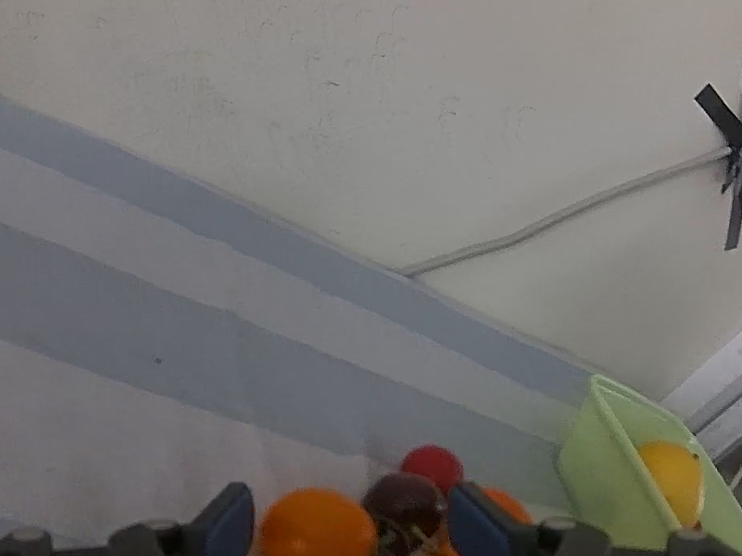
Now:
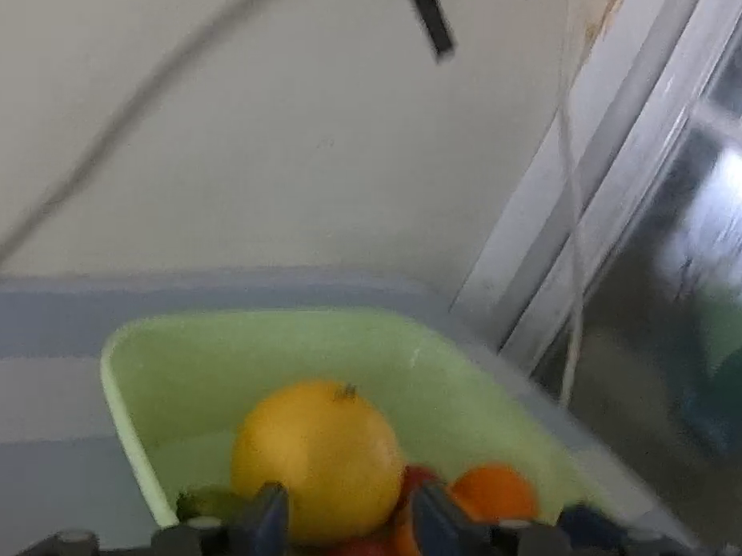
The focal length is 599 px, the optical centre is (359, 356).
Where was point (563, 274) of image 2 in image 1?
[724, 425]
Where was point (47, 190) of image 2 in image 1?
[491, 241]
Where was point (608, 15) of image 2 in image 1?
out of view
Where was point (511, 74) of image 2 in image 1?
out of view
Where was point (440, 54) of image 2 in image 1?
[726, 249]
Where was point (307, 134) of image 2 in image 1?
[638, 272]
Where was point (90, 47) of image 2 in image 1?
[570, 164]
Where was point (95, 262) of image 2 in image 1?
[482, 300]
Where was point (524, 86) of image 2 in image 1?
out of view
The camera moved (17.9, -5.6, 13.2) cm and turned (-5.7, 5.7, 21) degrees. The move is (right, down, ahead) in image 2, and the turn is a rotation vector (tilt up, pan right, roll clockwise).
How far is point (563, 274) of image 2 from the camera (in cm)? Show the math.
In image 1: (724, 425)
Lens distortion: too large to triangulate
Depth by eye ≈ 52.6 cm
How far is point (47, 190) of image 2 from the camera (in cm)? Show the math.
In image 1: (491, 241)
Lens distortion: too large to triangulate
Depth by eye ≈ 28.3 cm
